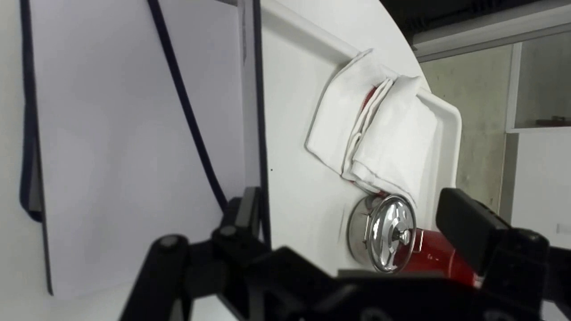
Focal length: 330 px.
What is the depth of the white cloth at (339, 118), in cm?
35.7
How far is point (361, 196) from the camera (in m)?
0.412
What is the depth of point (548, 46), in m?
3.004
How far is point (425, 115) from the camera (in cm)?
44.4
